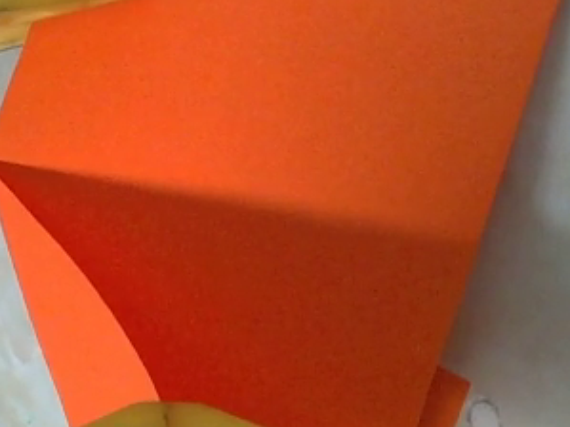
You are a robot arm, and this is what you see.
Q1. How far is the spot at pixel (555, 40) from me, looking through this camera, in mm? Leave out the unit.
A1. 131

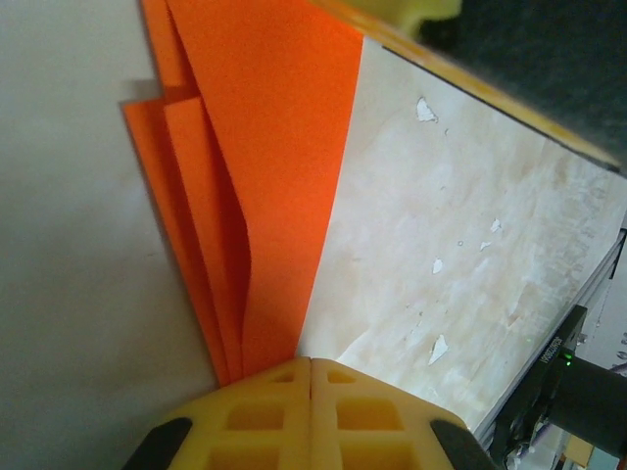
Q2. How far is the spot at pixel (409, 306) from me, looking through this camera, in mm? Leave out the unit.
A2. 126

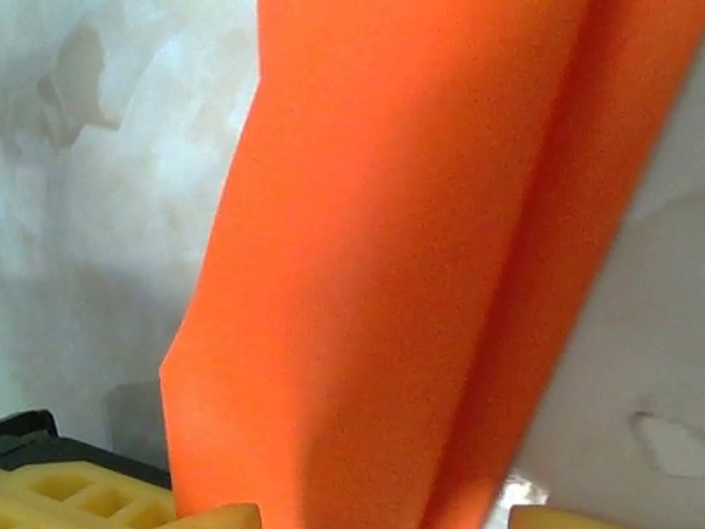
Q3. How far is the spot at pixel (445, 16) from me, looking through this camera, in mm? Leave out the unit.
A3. 84

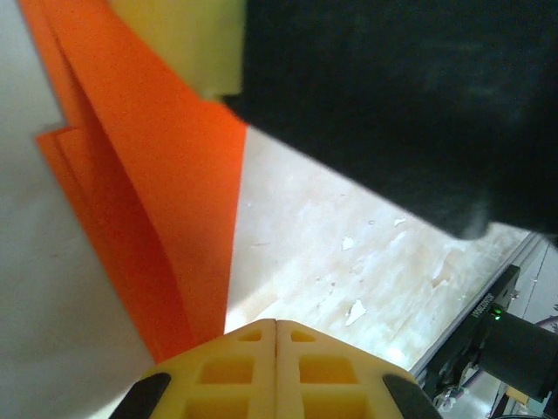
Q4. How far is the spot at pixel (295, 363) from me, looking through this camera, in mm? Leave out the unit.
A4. 69

